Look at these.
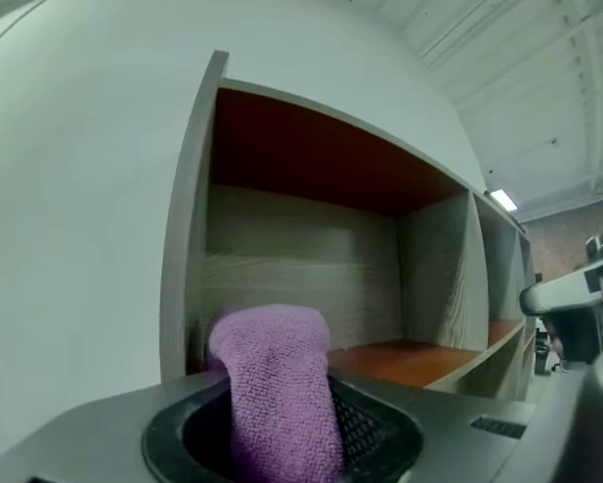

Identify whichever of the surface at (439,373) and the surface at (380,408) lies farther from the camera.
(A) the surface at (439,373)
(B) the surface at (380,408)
A

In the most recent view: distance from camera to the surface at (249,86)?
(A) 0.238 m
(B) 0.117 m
B

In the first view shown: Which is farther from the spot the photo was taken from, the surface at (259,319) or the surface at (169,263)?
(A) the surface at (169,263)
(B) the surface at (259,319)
B

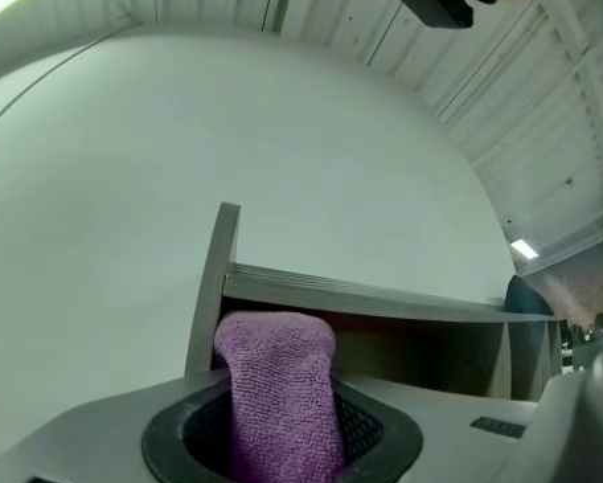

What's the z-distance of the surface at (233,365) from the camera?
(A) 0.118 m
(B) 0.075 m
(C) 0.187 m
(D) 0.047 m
B

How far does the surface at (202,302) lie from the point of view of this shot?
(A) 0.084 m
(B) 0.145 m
A

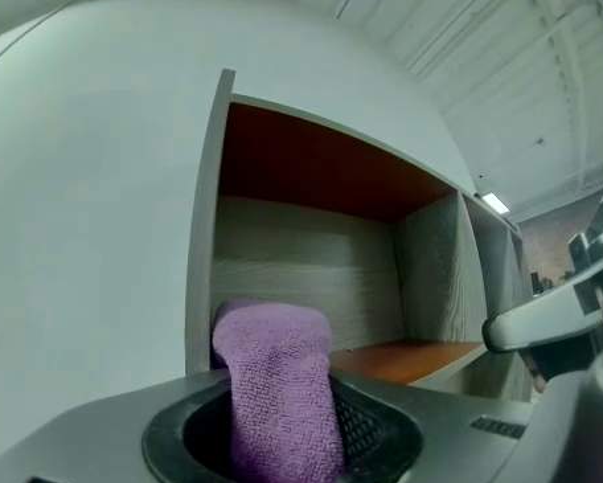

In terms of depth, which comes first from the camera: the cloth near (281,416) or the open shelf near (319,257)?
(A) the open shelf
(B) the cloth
B

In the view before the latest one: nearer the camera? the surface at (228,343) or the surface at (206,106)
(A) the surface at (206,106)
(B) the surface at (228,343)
B

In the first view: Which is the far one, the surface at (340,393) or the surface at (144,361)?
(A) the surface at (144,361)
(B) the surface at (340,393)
A

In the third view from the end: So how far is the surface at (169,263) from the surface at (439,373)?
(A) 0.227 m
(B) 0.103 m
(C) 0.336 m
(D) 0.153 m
A

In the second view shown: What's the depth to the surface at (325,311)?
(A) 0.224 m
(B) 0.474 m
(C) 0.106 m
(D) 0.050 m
C

